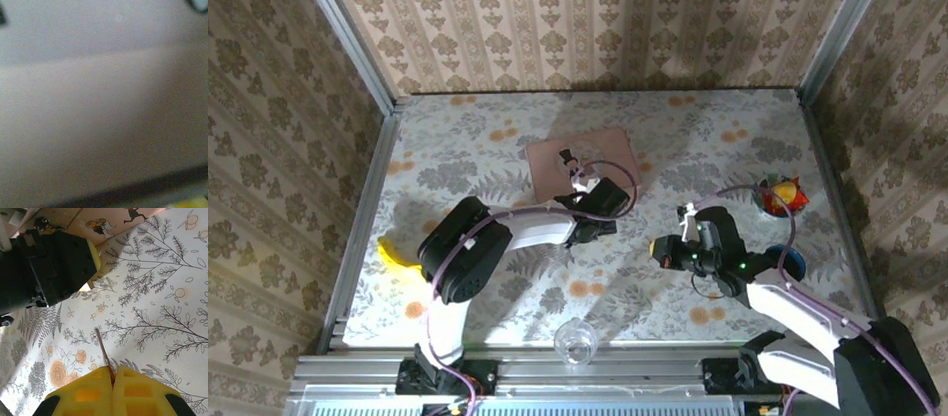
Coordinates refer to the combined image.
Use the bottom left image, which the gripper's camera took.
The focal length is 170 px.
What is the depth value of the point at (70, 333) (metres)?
0.247 metres
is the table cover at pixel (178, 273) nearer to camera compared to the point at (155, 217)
Yes
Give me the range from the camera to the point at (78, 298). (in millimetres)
246 millimetres
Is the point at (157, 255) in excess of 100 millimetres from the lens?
Yes
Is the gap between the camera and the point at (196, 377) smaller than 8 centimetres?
No
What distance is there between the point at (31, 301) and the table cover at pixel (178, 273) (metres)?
0.141 metres
